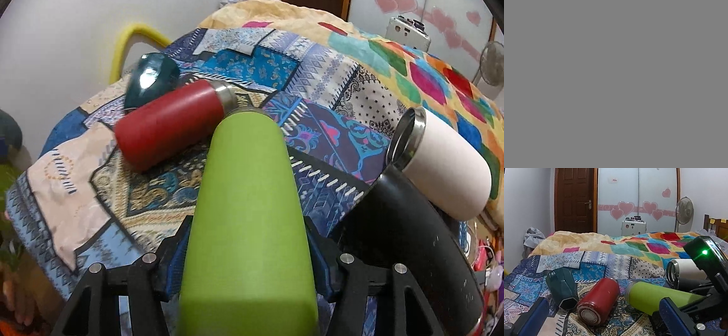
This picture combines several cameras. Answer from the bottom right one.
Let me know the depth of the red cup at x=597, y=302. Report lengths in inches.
8.8 inches
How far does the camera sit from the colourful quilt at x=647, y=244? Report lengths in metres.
0.862 metres
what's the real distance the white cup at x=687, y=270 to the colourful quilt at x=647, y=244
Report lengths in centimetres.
55.3 centimetres
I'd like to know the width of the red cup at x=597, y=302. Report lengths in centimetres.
5.9 centimetres
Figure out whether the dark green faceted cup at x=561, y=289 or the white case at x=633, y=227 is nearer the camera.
the dark green faceted cup
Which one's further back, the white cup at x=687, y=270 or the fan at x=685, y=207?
the fan
